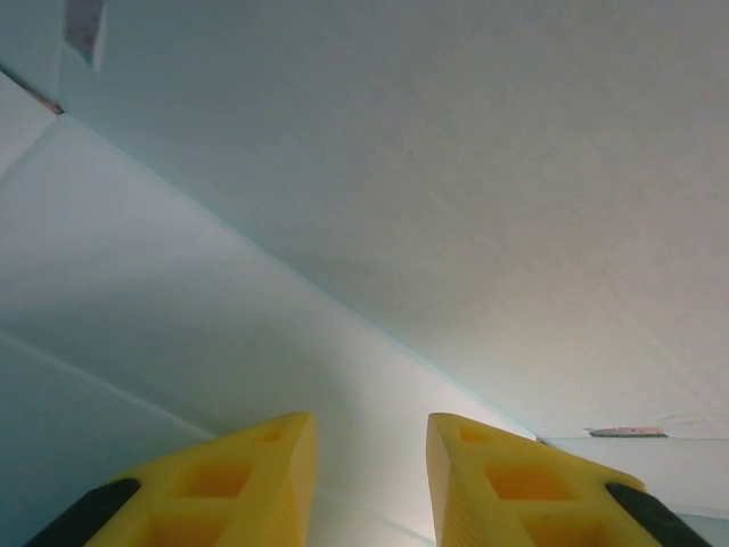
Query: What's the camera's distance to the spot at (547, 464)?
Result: approx. 2.7 inches
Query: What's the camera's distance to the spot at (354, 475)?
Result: approx. 4.1 inches
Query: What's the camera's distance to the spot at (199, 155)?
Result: approx. 3.2 inches
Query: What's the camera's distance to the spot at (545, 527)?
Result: approx. 2.2 inches
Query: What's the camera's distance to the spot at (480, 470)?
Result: approx. 2.6 inches
